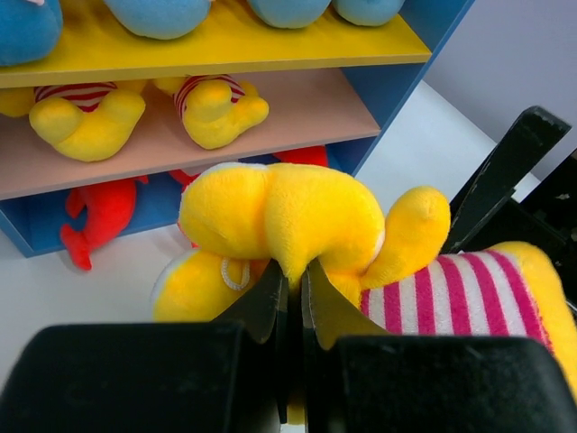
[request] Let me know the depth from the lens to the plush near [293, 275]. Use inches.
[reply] 4.5 in or so.
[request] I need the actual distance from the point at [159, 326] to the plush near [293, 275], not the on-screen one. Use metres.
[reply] They're about 0.082 m apart.
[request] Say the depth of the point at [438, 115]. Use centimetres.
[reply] I'd estimate 84.8 cm.
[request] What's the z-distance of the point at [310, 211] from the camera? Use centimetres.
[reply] About 12.5 cm from the camera.
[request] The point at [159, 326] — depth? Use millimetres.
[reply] That's 35 mm.
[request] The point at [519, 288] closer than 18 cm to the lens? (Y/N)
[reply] Y
